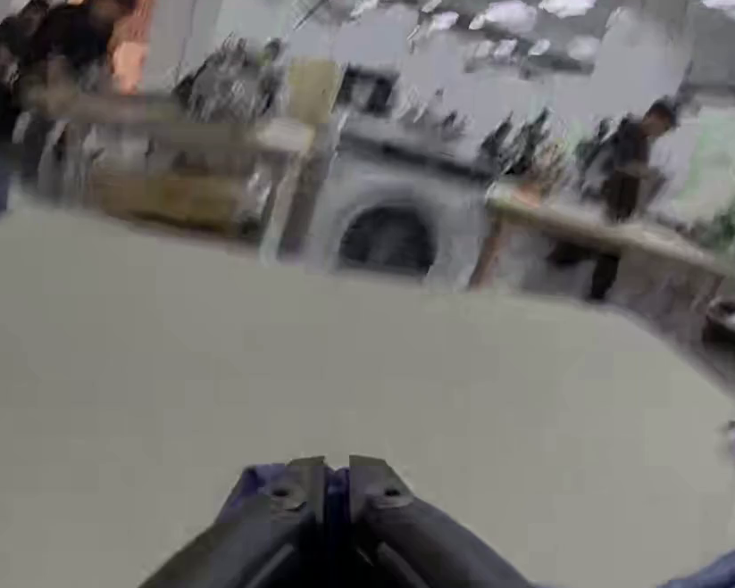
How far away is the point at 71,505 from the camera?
1.531 ft

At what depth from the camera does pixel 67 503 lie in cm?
46.7

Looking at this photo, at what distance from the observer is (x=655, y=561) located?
67.1cm

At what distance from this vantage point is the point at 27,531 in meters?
0.407
